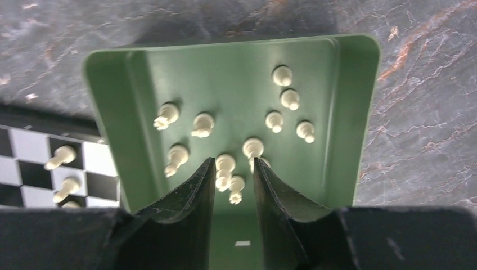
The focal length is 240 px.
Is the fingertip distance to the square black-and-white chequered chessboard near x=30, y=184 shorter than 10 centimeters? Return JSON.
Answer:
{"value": false}
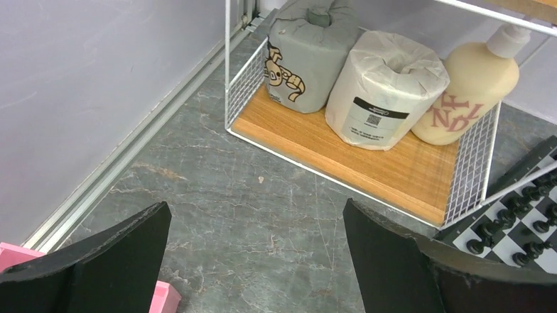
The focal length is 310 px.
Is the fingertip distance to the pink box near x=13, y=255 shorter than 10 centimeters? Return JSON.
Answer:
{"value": false}
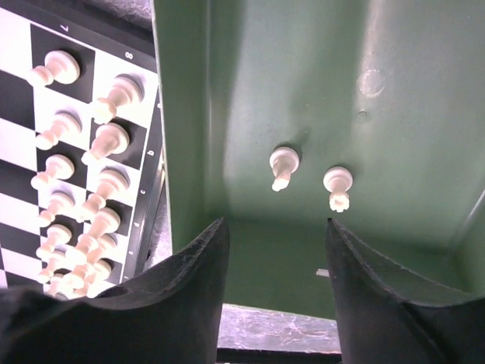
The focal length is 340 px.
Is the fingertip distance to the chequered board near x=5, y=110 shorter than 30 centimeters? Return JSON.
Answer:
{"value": true}
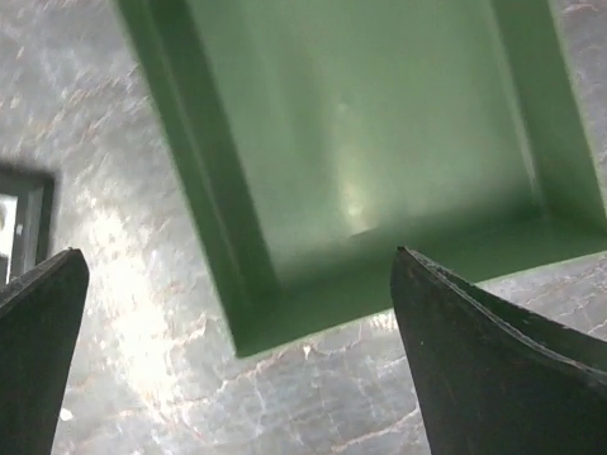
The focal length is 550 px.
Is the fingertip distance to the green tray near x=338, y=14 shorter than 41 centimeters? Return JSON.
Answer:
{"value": true}
